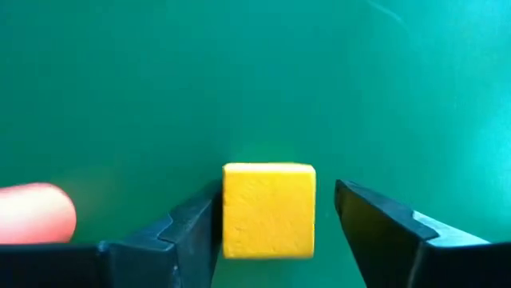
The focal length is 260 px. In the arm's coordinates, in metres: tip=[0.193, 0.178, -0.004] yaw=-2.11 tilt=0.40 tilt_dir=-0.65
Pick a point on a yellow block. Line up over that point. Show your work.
Yellow block: pixel (268, 188)
Spot straight below the gripper: (286, 189)
Gap right in the image ≈ -0.009 m
Gap up in the image ≈ 0.004 m
Image right, in the arm's axes = (cos(yaw), sin(yaw)) = (cos(-2.11), sin(-2.11)) = (-0.513, -0.858)
Image up, in the arm's axes = (-sin(yaw), cos(yaw)) = (0.858, -0.513)
Move = gap right × image right + gap up × image up = -0.009 × (-0.513, -0.858) + 0.004 × (0.858, -0.513) = (0.008, 0.006) m
Goal = tip + move = (0.193, 0.178) + (0.008, 0.006) = (0.201, 0.184) m
Distance to move = √(0.008² + 0.006²) = 0.010 m
Lined up before moving (within 0.02 m)? 0.010 < 0.02, so yes
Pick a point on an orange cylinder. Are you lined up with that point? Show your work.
Orange cylinder: pixel (37, 212)
Spot straight below the gripper: (286, 189)
Gap right in the image ≈ -0.088 m
Gap up in the image ≈ -0.006 m
Image right, in the arm's axes = (cos(yaw), sin(yaw)) = (cos(-2.11), sin(-2.11)) = (-0.513, -0.858)
Image up, in the arm's axes = (-sin(yaw), cos(yaw)) = (0.858, -0.513)
Move = gap right × image right + gap up × image up = -0.088 × (-0.513, -0.858) + (-0.006) × (0.858, -0.513) = (0.040, 0.079) m
Goal = tip + move = (0.193, 0.178) + (0.040, 0.079) = (0.233, 0.257) m
Distance to move = √(0.040² + 0.079²) = 0.089 m
Lined up (within 0.02 m)? 0.089 ≥ 0.02, so no
